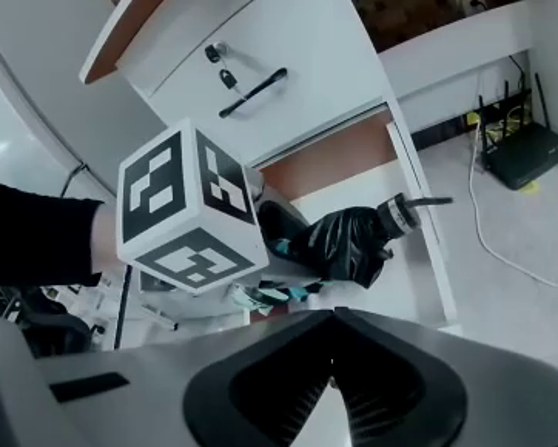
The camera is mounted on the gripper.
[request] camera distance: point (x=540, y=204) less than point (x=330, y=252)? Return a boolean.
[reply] false
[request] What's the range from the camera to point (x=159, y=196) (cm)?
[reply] 12.0
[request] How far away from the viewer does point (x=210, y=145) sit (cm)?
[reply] 13.9
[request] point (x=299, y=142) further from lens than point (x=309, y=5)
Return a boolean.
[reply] true
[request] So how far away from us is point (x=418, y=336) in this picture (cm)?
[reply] 7.2
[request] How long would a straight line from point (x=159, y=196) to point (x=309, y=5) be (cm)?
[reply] 24.4
